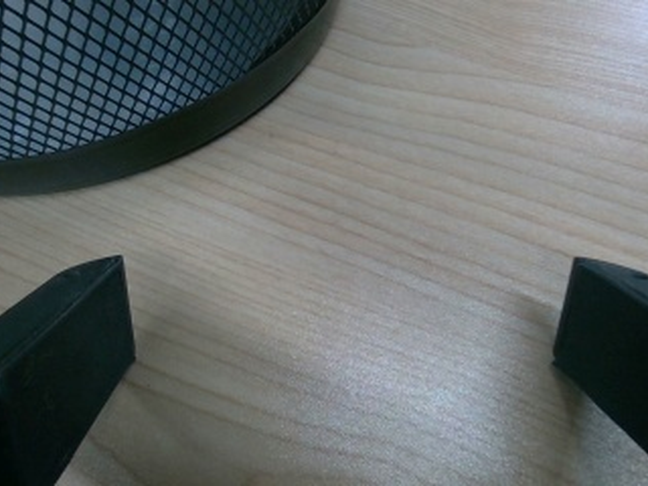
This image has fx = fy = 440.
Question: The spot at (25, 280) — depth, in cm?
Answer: 11.0 centimeters

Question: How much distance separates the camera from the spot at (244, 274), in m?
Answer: 0.112 meters

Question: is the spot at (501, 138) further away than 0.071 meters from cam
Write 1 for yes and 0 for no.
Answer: 1

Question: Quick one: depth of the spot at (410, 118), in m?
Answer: 0.136 meters

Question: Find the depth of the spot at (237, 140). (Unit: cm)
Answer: 13.1 centimeters

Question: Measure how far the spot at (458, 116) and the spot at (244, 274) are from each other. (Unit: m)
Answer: 0.081 meters

